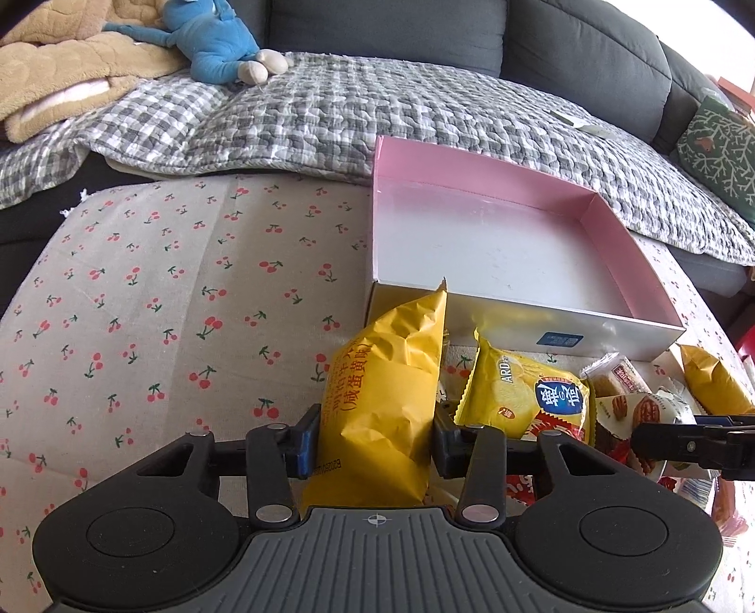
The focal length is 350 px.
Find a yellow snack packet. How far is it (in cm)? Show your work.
Position in the image: (378, 405)
Endpoints: (325, 389), (435, 400)
Apparent span = √((435 - 325)² + (400 - 389)²) = 111 px
Physical span ≈ 4.0 cm
Distance = focal length × physical span / apparent span = 350 × 4.0 / 111 = 12.6 cm
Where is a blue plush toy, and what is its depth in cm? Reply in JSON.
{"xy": [218, 43], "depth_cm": 40.7}
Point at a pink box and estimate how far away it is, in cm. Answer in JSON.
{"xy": [538, 262], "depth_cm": 28.4}
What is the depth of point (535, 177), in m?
0.315
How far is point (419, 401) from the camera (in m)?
0.122
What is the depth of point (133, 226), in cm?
25.3
